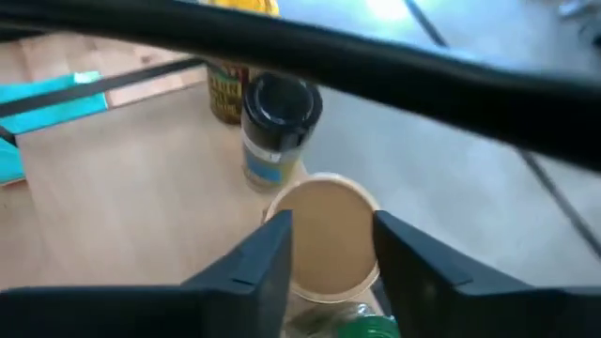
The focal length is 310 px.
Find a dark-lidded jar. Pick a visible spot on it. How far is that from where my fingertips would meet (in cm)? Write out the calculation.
Where the fingertips would meet: at (334, 222), depth ~ 10.9 cm
Dark-lidded jar: at (283, 99), depth ~ 16.2 cm
Forward = object depth - fingertip depth = 16.2 - 10.9 = 5.3 cm
Right of the fingertips ~ -2.2 cm
Down from the fingertips ~ -5.7 cm
Straight-line distance = sqrt(forward**2 + right**2 + down**2) = sqrt(5.3**2 + (-2.2)**2 + (-5.7)**2) = 8.1 cm
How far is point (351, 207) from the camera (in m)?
0.14
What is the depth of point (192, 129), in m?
0.26
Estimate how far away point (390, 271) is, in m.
0.09
